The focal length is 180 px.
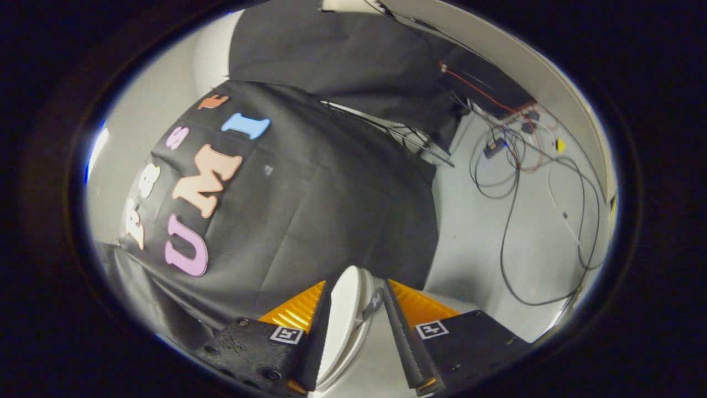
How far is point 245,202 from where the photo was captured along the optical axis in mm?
648

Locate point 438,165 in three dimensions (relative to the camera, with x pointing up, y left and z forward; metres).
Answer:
(0.301, -0.545, 1.099)

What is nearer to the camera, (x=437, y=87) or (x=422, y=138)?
(x=437, y=87)

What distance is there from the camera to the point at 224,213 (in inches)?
24.15

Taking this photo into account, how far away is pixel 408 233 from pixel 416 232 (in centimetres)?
4.3

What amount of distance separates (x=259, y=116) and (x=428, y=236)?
1.149 meters

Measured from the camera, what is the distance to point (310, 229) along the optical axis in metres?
0.686

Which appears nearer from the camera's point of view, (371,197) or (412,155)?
(371,197)

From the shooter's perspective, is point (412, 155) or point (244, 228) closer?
point (244, 228)

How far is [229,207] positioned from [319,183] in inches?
16.82

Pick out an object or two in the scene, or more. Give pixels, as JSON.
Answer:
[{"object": "curved white wall", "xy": [530, 61]}, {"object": "white toilet lid", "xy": [345, 315]}]

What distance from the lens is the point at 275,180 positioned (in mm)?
703

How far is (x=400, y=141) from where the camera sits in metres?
1.048

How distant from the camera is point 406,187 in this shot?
87.6 centimetres

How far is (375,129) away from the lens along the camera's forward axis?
969mm

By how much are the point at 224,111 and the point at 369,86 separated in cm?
93.3

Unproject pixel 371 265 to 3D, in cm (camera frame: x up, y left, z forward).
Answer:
(-29.9, -5.5, 71.6)

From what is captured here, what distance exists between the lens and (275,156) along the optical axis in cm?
72.5
